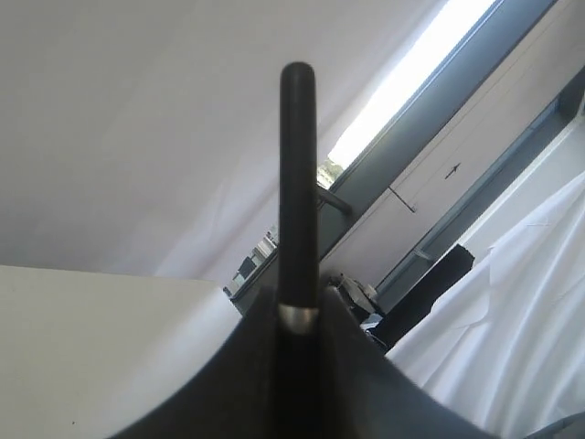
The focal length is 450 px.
Looking through the camera, the spot at pixel (469, 188) is about 338 centimeters away.
Measured from the camera, the spot at pixel (448, 336) is 202 centimeters away.
Measured in 3D, the distance from the spot at pixel (469, 188) to the spot at pixel (481, 326) is 164 centimeters.
The camera is separated from the spot at pixel (481, 326) by 195 centimeters.
